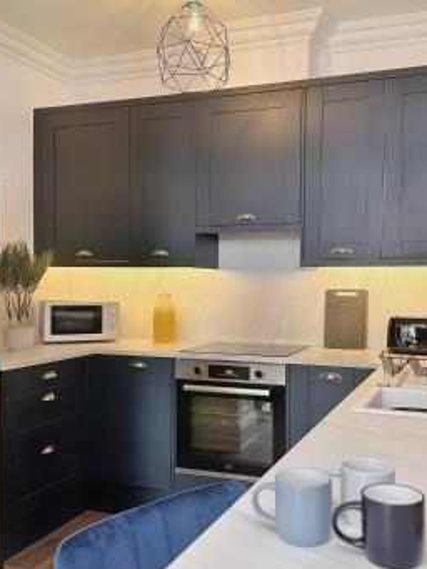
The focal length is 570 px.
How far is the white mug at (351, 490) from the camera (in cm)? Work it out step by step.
Edge pixels: (360, 457), (360, 528)
Physical span ≈ 11.9 cm
Span in the image = 528 - 457 = 71 px
Depth = focal length * physical span / span in the image = 570 * 11.9 / 71 = 95.5 cm
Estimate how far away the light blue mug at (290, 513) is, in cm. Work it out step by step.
Edge pixels: (252, 506), (332, 506)
Physical span ≈ 12.2 cm
Span in the image = 332 - 252 = 80 px
Depth = focal length * physical span / span in the image = 570 * 12.2 / 80 = 86.9 cm
